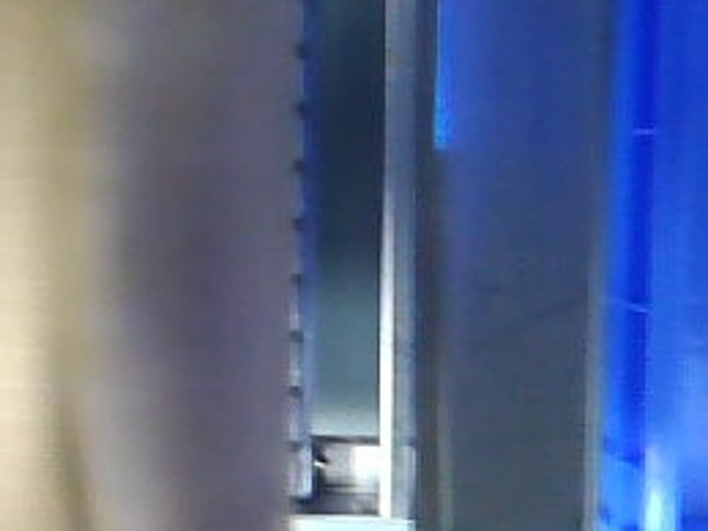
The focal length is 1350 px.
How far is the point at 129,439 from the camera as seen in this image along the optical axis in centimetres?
8.1

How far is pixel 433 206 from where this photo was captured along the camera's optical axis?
296 millimetres

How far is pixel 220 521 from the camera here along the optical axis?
0.085 metres

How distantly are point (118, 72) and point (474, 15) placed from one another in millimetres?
220

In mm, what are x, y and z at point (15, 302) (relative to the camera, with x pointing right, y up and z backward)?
(-73, -8, -284)

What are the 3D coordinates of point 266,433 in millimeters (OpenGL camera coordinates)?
(-6, -11, -88)

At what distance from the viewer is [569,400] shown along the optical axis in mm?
301

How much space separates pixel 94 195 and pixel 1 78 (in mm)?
213

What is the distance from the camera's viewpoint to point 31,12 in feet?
0.927

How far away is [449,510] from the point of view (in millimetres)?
303

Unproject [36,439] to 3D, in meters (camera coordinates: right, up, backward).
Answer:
(-0.069, -0.038, -0.288)

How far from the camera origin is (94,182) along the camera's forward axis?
0.265 feet

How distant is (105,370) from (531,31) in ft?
0.737

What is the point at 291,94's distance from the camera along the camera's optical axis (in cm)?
9.4

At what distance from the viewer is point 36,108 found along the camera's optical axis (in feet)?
0.926
